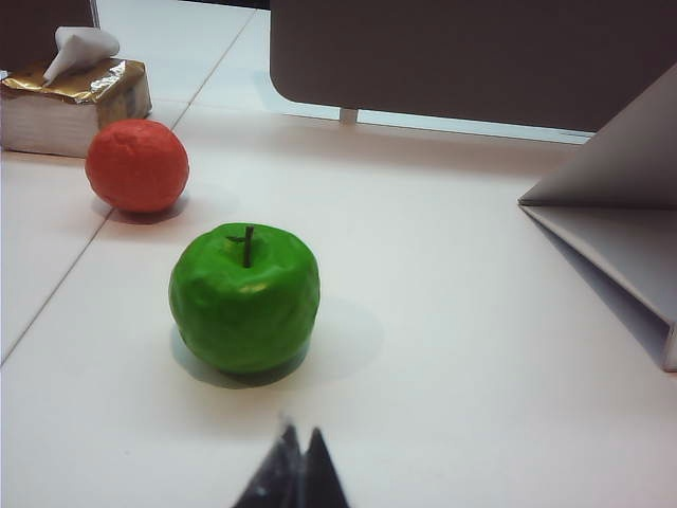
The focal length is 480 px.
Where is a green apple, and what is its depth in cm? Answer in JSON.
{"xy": [245, 298], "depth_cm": 23.3}
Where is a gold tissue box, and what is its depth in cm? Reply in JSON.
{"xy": [69, 100], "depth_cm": 43.0}
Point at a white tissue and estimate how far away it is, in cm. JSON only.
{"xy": [81, 44], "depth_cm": 46.6}
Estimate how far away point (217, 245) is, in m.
0.256
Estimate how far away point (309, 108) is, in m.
0.656
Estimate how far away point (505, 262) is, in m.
0.398
